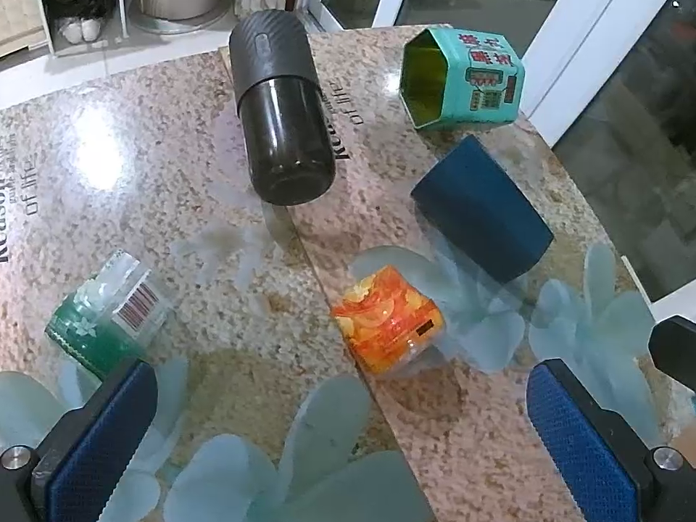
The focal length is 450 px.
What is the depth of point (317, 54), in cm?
47.7
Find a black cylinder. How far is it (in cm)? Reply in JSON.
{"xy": [281, 123], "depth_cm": 32.8}
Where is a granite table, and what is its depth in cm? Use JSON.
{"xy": [83, 159], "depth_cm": 34.8}
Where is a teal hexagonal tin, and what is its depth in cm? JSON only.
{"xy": [464, 80], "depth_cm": 37.9}
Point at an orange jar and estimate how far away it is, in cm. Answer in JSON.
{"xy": [389, 320], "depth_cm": 27.6}
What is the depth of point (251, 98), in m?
0.343
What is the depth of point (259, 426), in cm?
28.4
